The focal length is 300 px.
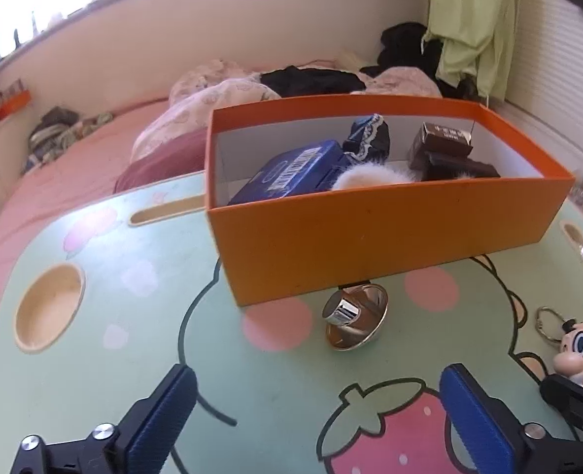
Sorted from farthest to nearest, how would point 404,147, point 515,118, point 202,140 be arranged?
point 515,118
point 202,140
point 404,147

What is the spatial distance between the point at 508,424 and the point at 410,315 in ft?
0.307

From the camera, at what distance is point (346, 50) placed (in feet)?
3.726

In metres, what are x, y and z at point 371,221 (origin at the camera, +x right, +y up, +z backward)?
(0.035, 0.007, -0.130)

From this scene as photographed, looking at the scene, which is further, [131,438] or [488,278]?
[488,278]

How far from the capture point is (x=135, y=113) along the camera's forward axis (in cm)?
104.2

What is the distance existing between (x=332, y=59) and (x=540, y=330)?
133.5cm

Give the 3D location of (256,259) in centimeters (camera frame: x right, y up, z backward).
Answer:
(-1.6, -1.0, -13.4)

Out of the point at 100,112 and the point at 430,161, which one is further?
the point at 100,112

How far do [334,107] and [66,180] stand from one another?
886 mm

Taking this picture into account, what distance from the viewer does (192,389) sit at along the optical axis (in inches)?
3.91

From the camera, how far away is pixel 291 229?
4.90 inches

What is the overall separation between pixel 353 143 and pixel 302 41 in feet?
3.921

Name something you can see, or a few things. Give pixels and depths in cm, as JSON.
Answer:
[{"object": "silver dish", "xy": [357, 316], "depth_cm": 13.1}]

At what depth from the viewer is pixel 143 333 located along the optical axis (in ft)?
0.495

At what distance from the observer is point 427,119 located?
23.0 centimetres

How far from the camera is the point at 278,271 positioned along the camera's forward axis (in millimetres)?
142

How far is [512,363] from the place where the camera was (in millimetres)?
119
